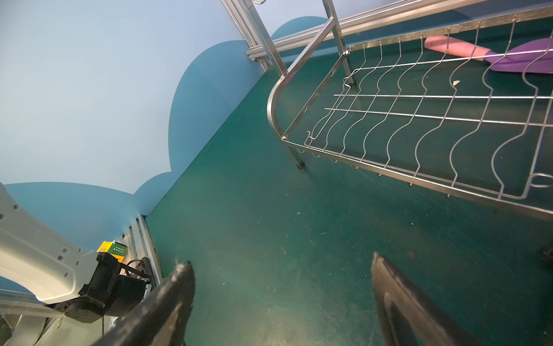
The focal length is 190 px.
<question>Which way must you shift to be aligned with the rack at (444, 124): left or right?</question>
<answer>right</answer>
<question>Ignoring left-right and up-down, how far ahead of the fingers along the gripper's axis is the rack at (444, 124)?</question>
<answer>0.217 metres</answer>
